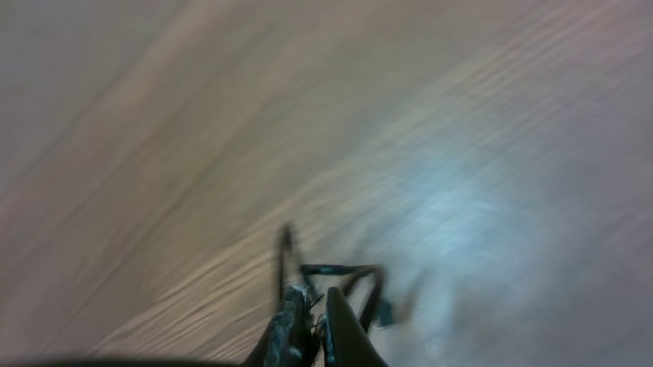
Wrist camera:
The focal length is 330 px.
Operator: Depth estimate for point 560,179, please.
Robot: 23.1 centimetres
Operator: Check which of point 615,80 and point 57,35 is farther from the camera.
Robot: point 57,35
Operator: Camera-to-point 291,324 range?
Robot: 7.0 centimetres
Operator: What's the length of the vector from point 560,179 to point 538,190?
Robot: 1.6 centimetres
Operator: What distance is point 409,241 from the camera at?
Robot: 26.8 centimetres
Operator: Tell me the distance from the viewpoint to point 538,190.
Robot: 23.6 centimetres
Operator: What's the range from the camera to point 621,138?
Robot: 22.1 centimetres
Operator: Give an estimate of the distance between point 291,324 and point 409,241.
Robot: 21.3 centimetres
